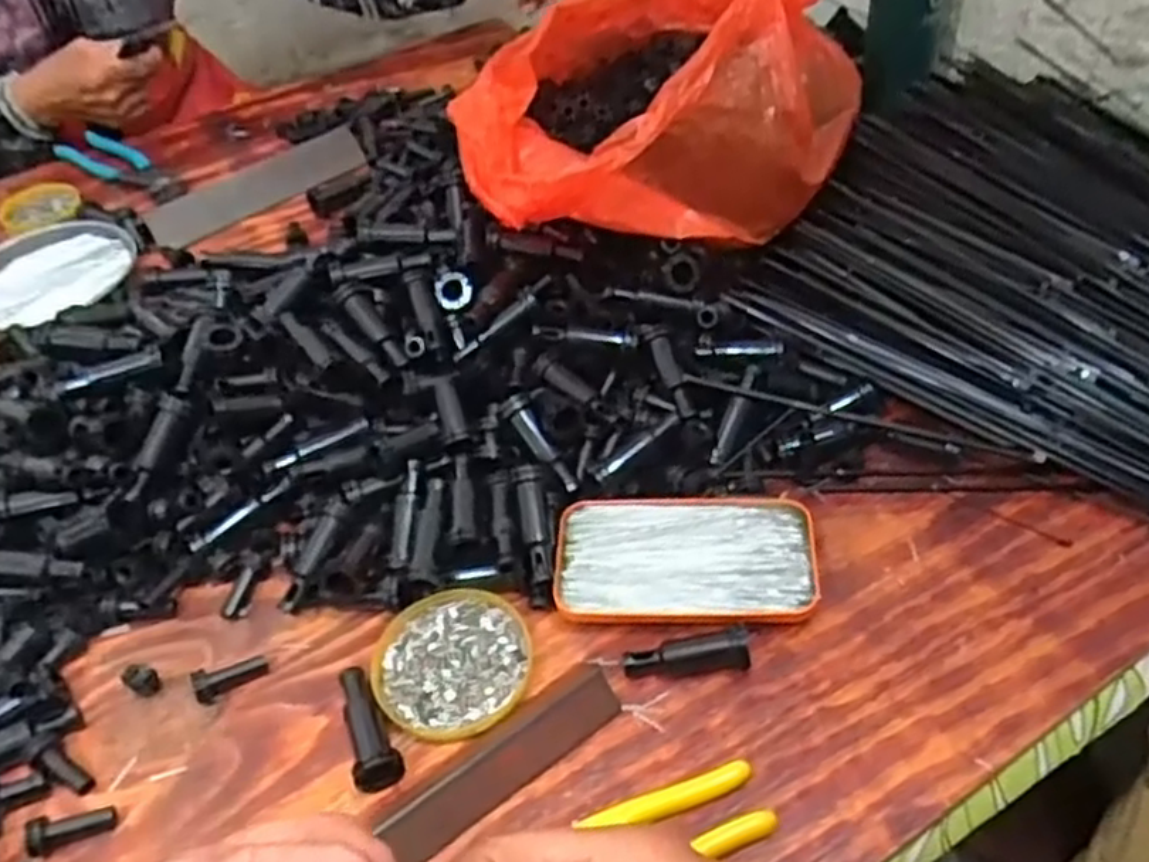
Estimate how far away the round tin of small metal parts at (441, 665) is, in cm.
50.8
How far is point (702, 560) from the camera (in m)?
0.53
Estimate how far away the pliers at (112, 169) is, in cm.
87.9
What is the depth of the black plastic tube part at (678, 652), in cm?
49.6
